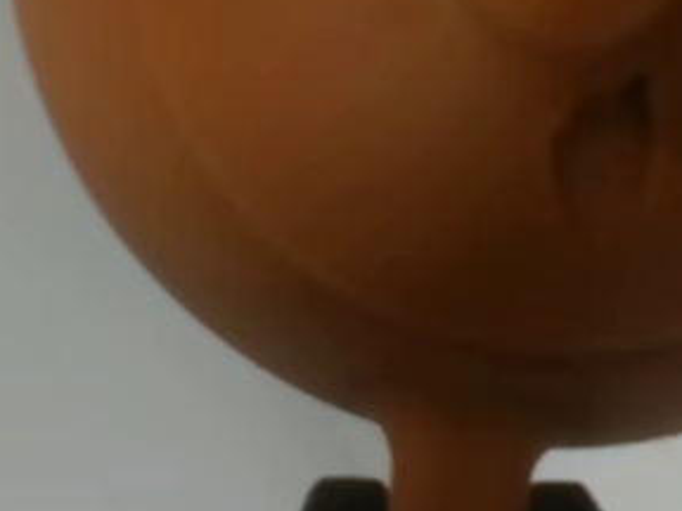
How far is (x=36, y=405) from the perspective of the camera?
41.0 cm

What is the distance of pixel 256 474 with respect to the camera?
432 millimetres

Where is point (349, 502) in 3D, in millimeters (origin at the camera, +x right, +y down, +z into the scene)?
(1, 17, 101)

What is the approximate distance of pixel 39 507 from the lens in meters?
0.409

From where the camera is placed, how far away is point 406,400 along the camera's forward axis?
0.100 metres

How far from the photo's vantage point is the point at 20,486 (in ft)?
1.339

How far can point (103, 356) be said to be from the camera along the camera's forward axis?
418 millimetres

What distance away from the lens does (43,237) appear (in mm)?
411

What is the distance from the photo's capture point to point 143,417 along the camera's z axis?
42.1cm

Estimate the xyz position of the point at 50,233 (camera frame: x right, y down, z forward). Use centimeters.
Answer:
(-8.1, -0.7, 41.1)

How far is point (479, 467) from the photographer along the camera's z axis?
0.332ft
